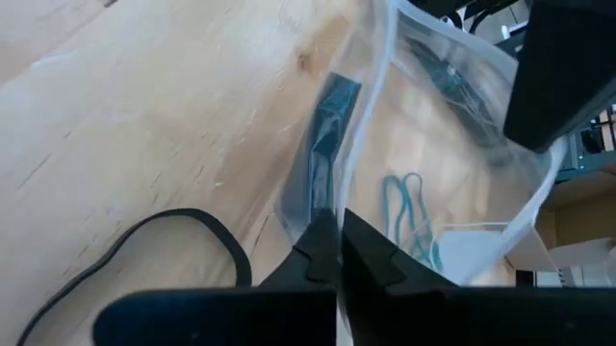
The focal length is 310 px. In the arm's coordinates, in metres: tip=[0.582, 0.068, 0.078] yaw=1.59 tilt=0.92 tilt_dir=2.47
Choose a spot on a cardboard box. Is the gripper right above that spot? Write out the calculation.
Cardboard box: at (570, 240)
Going straight down, the gripper lands at: (229, 239)
Offset right in the picture ~ 0.405 m
Offset up in the picture ~ 0.016 m
Picture right, in the arm's axes = (cos(yaw), sin(yaw)) = (cos(1.59), sin(1.59)) = (-0.019, 1.000)
Picture up, in the arm's axes = (-sin(yaw), cos(yaw)) = (-1.000, -0.019)
Move = offset right * picture right + offset up * picture up = 0.405 * (-0.019, 1.000) + 0.016 * (-1.000, -0.019) = (-0.024, 0.405) m
New position = tip + move = (0.582, 0.068) + (-0.024, 0.405) = (0.558, 0.473) m
Length of the move = sqrt((-0.024)**2 + 0.405**2) = 0.406 m
Lined up (within 0.02 m)? 0.406 >= 0.02, so no
